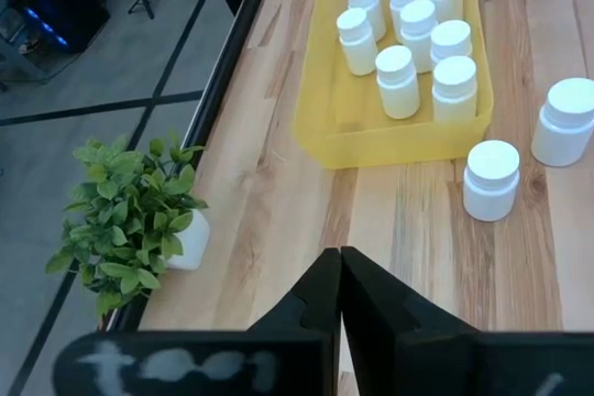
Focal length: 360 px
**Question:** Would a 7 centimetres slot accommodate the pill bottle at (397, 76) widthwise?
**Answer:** yes

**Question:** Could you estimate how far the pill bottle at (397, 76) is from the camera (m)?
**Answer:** 0.345 metres

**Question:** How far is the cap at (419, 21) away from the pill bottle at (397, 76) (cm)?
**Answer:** 6.9 centimetres

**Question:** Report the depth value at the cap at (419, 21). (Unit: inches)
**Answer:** 14.2 inches

